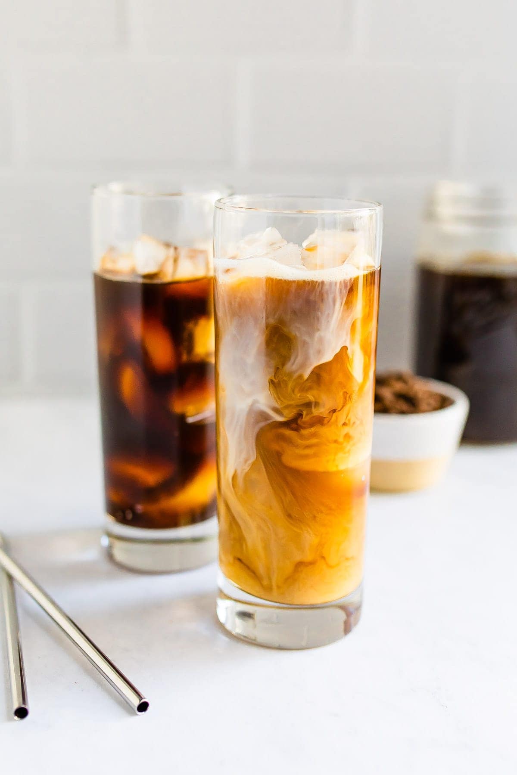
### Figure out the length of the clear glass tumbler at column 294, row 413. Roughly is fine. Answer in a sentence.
It's about 6 in long.

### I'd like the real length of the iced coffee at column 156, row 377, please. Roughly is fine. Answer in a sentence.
I'd guess 6 in.

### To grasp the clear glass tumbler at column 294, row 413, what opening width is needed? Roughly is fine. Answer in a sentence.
That'd be about 2 in.

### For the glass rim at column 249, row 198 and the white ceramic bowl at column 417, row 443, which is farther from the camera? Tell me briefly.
The white ceramic bowl.

